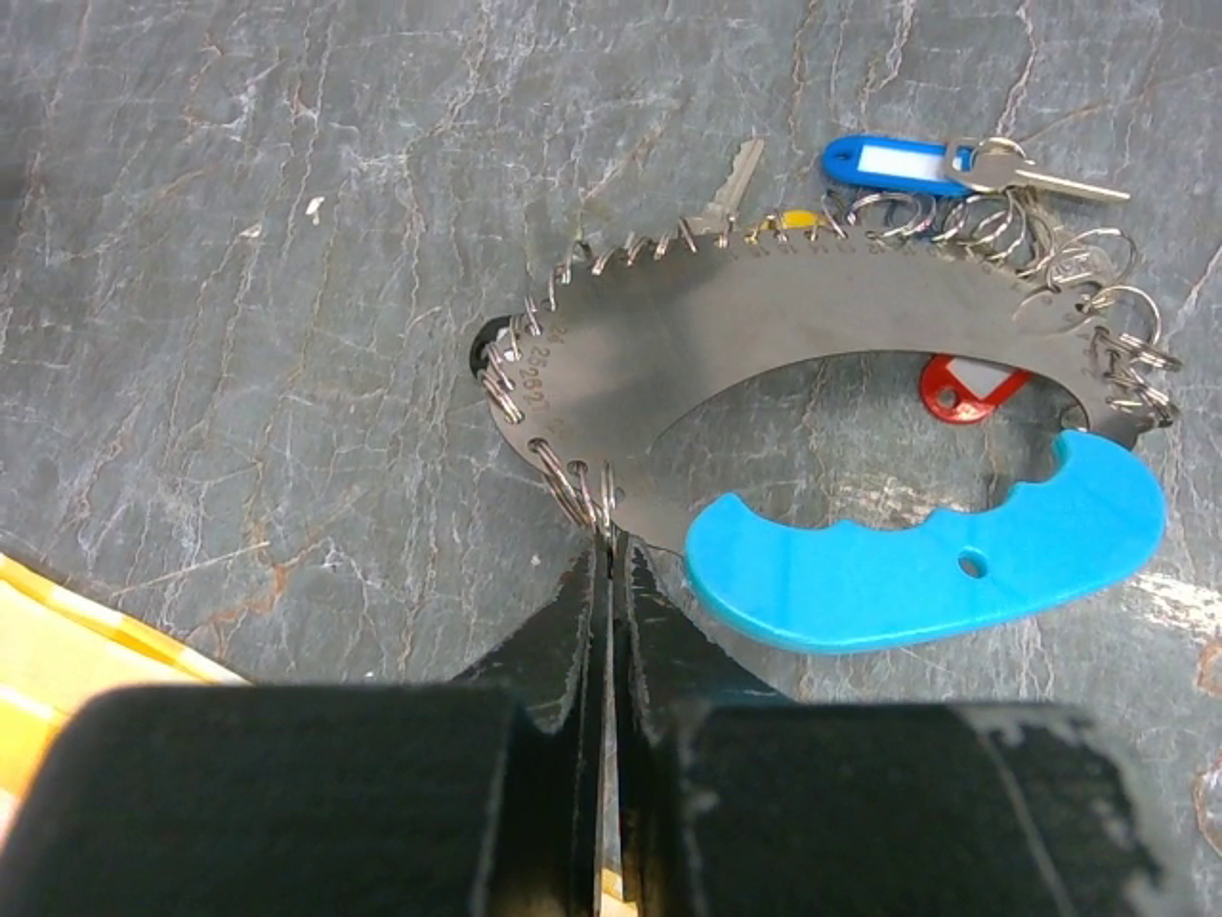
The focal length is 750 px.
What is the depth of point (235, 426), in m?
0.257
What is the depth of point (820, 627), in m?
0.137
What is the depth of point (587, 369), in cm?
17.5
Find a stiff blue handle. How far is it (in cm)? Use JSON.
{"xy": [846, 587], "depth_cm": 14.2}
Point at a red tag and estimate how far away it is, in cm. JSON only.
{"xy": [965, 390], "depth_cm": 20.7}
